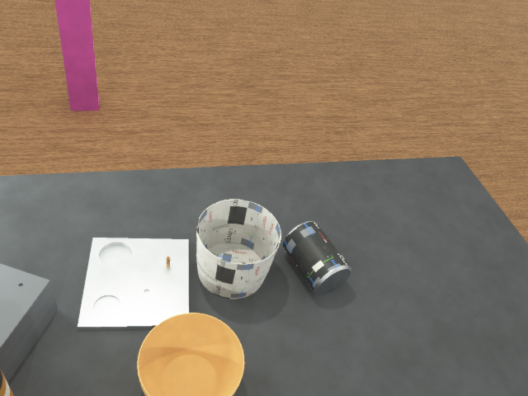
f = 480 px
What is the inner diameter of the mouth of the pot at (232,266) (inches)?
around 5.1in
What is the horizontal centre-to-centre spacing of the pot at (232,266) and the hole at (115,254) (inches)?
around 7.7in
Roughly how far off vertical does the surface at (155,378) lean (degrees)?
around 45 deg
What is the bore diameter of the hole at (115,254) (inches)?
around 2.1in
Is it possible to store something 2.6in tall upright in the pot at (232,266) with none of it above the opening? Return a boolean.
true
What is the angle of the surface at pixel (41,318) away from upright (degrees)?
around 0 deg
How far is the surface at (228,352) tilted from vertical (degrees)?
around 28 deg
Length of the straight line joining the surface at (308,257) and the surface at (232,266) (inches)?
around 5.8in
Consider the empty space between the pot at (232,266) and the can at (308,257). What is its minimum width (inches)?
around 1.3in
